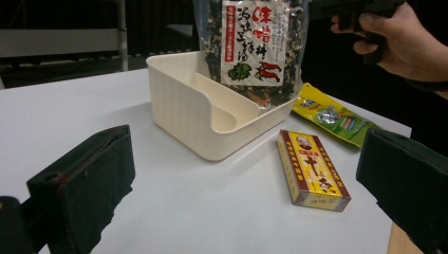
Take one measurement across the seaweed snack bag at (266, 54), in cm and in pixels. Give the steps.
True span ~ 15.3 cm
Edge pixels: (205, 54), (302, 54)
Span in pixels = 302 - 205 = 97 px
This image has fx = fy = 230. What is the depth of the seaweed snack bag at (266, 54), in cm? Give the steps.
Distance = focal length * true span / span in pixels = 230 * 15.3 / 97 = 36.3 cm
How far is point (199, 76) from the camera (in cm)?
35.5
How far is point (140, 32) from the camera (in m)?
2.255
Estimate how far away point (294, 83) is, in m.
0.374
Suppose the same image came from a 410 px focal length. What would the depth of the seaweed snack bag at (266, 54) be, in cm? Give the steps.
Distance = focal length * true span / span in pixels = 410 * 15.3 / 97 = 64.7 cm
